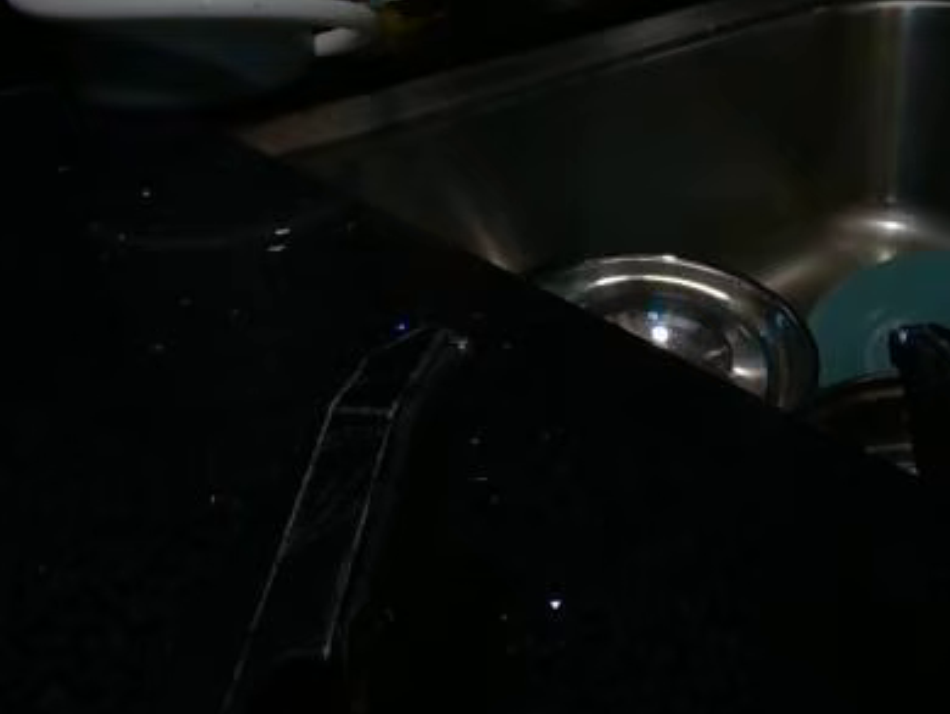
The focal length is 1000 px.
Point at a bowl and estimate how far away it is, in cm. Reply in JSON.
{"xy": [678, 327], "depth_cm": 56.1}
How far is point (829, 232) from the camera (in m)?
0.720
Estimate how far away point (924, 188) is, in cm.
72.0
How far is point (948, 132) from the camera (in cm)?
70.1
